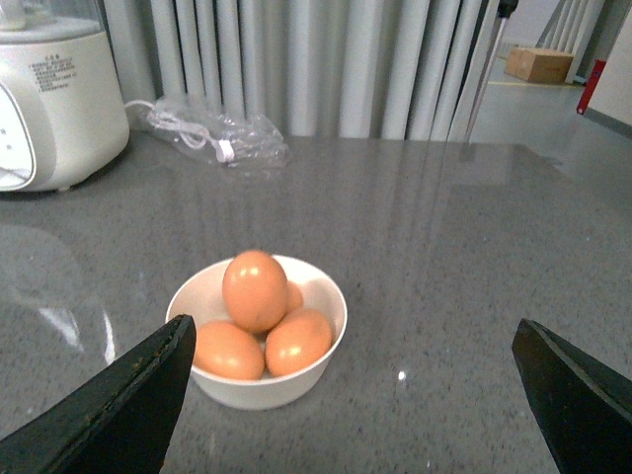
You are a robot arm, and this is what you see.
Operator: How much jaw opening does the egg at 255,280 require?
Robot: It's about 4.0cm across.
